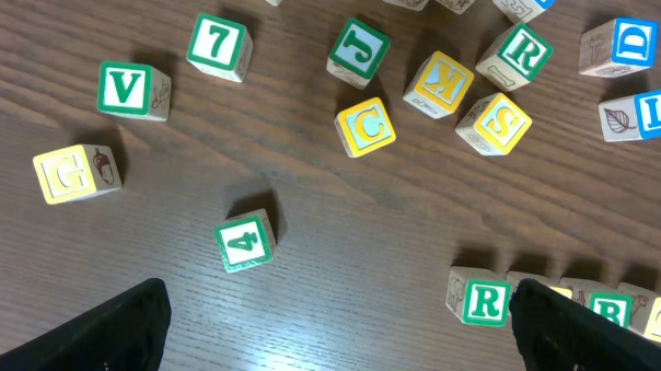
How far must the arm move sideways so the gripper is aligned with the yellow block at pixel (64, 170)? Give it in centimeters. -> 16.2 centimeters left, more or less.
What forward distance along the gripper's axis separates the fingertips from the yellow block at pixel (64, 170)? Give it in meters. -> Approx. 0.118 meters.
